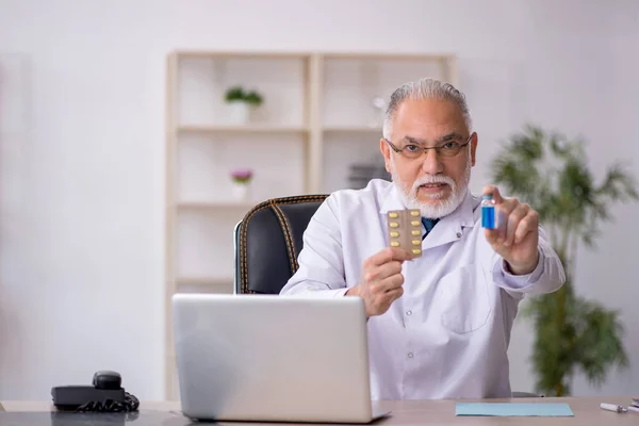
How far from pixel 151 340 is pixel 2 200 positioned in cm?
105

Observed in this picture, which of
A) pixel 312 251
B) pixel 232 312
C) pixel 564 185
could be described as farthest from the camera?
pixel 564 185

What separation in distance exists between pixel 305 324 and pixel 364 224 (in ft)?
3.00

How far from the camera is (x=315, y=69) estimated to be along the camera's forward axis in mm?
4641

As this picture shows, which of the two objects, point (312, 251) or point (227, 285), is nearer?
point (312, 251)

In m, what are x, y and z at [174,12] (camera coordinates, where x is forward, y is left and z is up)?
(4.81, 0.76, 1.05)

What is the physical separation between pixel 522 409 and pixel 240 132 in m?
3.30

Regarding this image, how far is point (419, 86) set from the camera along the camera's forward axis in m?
2.25

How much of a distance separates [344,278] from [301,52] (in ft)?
8.24

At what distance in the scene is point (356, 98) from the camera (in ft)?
16.1

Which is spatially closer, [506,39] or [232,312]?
[232,312]

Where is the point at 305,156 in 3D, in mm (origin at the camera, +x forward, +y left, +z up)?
(4875, 76, 302)

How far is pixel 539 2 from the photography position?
16.5 feet

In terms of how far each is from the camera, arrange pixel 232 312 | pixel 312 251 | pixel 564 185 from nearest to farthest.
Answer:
1. pixel 232 312
2. pixel 312 251
3. pixel 564 185

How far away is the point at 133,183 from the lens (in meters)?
4.80

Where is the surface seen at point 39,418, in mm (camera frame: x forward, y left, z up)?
(1599, 486, -357)

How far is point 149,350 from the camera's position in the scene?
15.8ft

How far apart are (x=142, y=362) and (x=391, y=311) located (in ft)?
9.57

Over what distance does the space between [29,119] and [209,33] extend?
40.7 inches

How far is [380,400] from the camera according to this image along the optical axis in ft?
5.77

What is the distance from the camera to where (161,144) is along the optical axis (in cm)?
482

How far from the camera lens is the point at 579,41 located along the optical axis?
5.04 meters

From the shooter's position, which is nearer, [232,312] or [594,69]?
[232,312]
